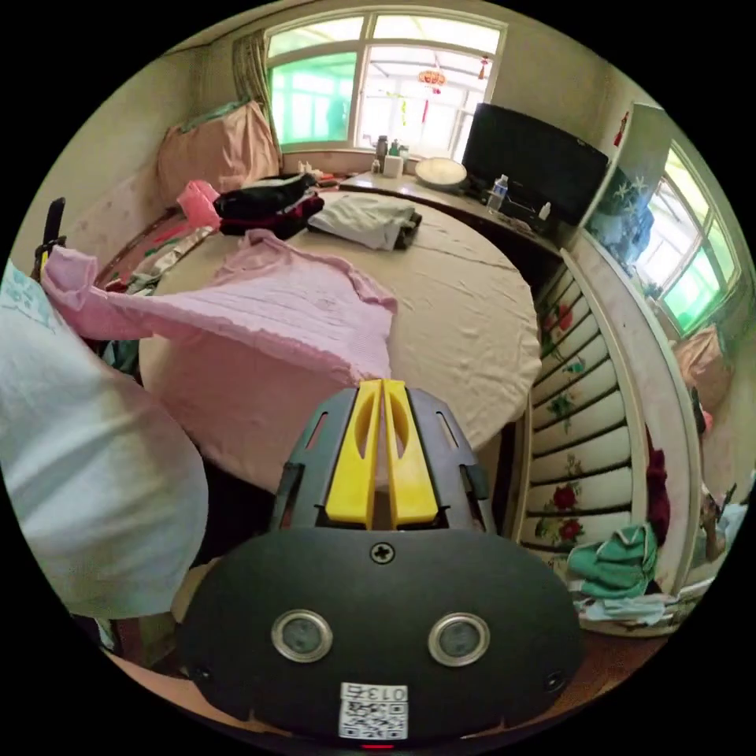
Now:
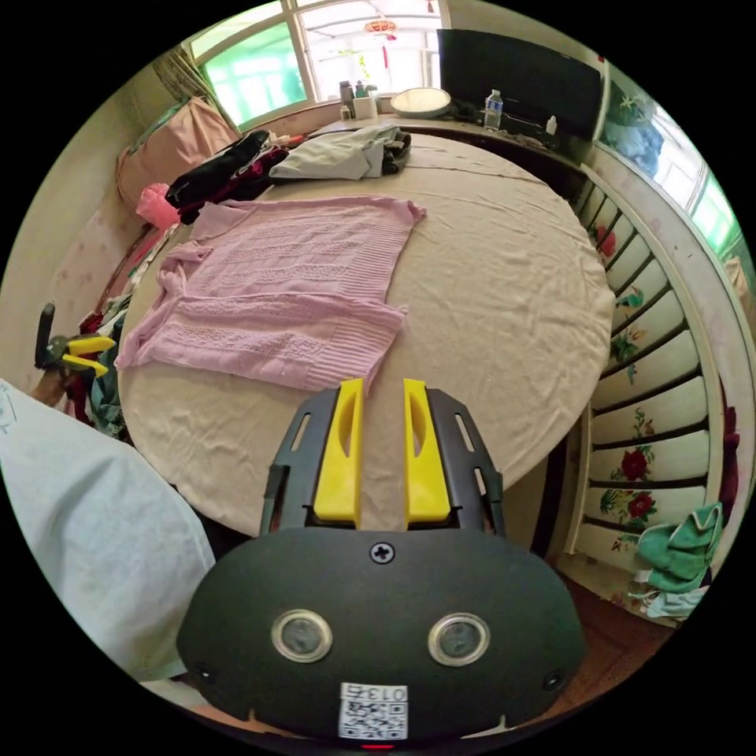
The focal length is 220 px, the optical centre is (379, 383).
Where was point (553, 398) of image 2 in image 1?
[474, 422]
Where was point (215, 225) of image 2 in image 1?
[256, 250]
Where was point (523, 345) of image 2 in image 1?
[460, 389]
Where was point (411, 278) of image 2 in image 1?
[398, 338]
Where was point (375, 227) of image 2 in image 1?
[377, 297]
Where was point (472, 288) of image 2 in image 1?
[434, 350]
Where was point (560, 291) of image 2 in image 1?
[495, 358]
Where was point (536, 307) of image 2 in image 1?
[474, 367]
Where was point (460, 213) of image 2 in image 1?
[440, 294]
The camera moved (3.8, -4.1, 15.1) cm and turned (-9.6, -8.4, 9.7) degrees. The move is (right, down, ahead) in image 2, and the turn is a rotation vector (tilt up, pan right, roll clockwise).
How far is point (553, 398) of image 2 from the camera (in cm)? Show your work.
In image 1: (474, 422)
Lens distortion: too large to triangulate
Depth by eye ≈ 20.0 cm
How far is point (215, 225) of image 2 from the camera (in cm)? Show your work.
In image 1: (256, 250)
Lens distortion: too large to triangulate
Depth by eye ≈ 36.0 cm
